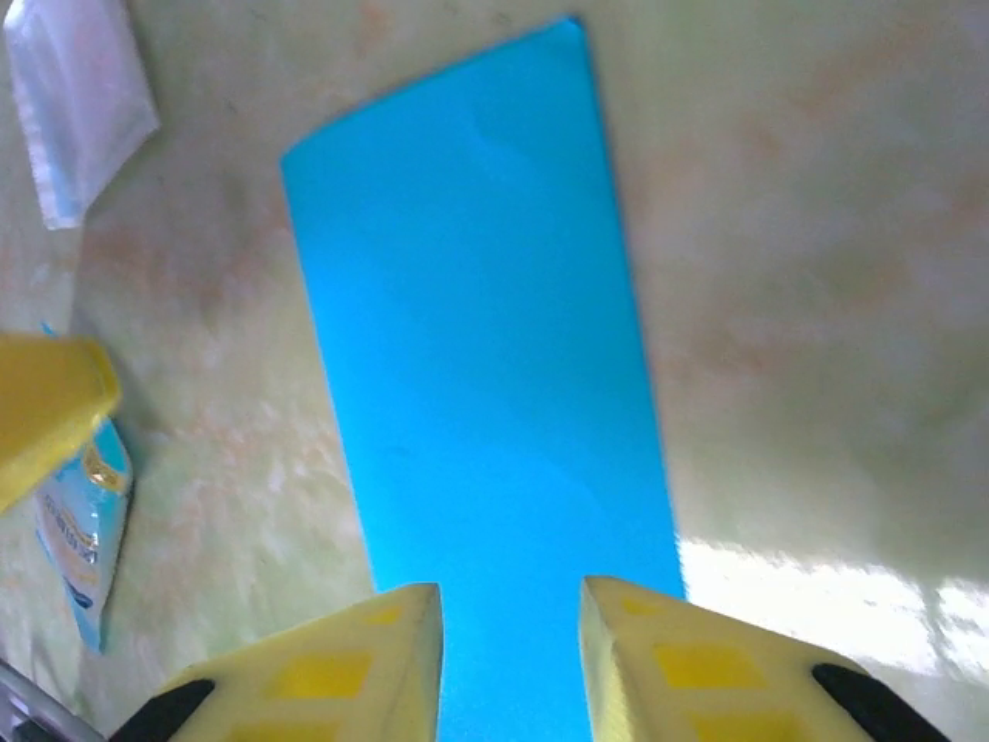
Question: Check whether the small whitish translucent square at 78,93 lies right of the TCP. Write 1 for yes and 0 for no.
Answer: 0

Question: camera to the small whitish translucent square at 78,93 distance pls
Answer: About 24.2 centimeters

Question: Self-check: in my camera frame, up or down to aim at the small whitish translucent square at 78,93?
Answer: Up

